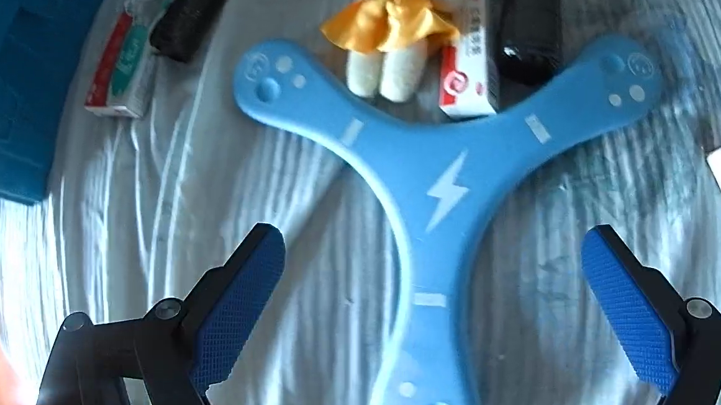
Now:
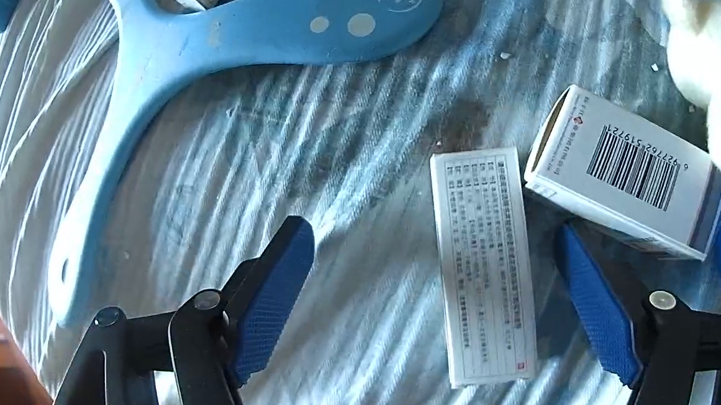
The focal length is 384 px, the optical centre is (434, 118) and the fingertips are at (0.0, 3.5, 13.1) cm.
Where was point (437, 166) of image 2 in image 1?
out of view
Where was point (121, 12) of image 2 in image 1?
[334, 139]
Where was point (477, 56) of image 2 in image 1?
[691, 92]
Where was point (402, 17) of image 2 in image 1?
[652, 81]
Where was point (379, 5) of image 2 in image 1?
[637, 77]
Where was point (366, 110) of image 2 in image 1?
[655, 145]
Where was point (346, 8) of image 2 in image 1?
[623, 84]
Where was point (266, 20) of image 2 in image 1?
[576, 107]
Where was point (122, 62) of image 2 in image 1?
[391, 187]
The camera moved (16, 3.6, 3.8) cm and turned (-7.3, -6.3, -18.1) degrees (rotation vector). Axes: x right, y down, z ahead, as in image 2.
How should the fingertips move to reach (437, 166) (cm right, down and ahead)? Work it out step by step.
Match in image 1: out of view, so can't triangulate
Depth ≈ 11.2 cm
Right of the camera = (x - centre x) * depth / focal length = (437 - 434) * 11.2 / 384 = 0.1 cm
Down from the camera = (y - centre y) * depth / focal length = (166 - 118) * 11.2 / 384 = 1.4 cm
From the fingertips = (right, down, depth) - fingertips = (0.1, 1.4, 11.2) - (0.0, 3.5, 13.1) = (0.1, -2.1, -1.9) cm
Between the fingers? no
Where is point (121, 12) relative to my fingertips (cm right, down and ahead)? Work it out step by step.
Match in image 1: (334, 139)
Lens distortion: too large to triangulate
Depth ≈ 16.4 cm
Right of the camera ≈ -18.5 cm
Down from the camera ≈ -6.3 cm
From the fingertips = (right, down, depth) - fingertips = (-18.5, -6.3, 16.4) - (0.0, 3.5, 13.1) = (-18.5, -9.8, 3.3) cm
Between the fingers? no
